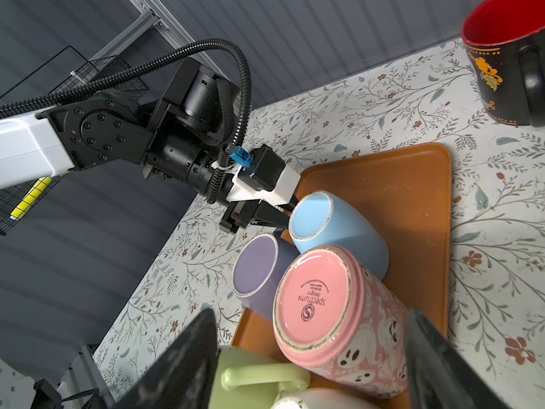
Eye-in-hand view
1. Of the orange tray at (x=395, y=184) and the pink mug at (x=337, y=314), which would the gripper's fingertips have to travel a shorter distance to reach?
the pink mug
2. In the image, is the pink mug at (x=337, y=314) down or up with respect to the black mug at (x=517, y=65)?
down
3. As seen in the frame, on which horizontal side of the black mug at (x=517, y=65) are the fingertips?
left
